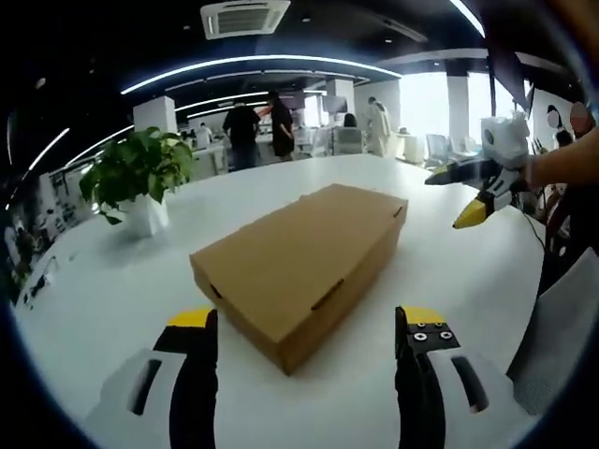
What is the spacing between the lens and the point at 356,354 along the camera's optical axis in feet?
0.579

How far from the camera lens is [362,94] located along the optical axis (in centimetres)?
536.8

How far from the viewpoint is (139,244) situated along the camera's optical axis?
15.58 inches

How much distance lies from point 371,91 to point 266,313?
6.874 meters

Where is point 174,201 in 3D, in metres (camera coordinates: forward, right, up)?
(0.677, -0.542, 0.088)

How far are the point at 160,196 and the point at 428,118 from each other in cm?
559.1

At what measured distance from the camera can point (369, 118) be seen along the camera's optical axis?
336.7cm

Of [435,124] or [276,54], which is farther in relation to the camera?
[435,124]

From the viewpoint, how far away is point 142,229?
41.7 cm

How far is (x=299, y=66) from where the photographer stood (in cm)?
411.1

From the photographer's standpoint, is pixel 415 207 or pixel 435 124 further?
pixel 435 124

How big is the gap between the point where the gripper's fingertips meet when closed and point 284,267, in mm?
61

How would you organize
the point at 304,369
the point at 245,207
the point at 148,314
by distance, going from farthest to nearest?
1. the point at 245,207
2. the point at 148,314
3. the point at 304,369

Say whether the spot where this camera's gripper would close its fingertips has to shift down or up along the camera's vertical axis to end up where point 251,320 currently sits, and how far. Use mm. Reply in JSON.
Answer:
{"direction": "down", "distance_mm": 22}

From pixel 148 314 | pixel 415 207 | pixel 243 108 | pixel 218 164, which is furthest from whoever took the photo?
pixel 218 164

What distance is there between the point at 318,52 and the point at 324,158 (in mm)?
4160

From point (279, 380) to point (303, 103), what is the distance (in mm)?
3852

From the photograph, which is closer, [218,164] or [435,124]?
[218,164]

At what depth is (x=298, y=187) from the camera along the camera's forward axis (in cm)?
66.8

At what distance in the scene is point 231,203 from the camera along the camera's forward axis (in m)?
0.588

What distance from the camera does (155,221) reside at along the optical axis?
439mm

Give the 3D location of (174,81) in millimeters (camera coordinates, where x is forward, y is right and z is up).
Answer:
(3056, -3226, 3446)

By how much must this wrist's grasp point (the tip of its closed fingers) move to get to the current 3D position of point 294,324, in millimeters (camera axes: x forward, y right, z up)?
(2, -6, -21)

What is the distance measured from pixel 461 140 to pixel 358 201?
4063mm

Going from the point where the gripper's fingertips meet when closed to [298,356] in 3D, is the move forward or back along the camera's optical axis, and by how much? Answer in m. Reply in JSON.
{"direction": "forward", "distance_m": 0.026}

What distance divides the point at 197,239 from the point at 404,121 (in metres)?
5.775

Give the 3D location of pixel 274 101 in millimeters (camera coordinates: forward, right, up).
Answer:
(2396, -454, 1720)
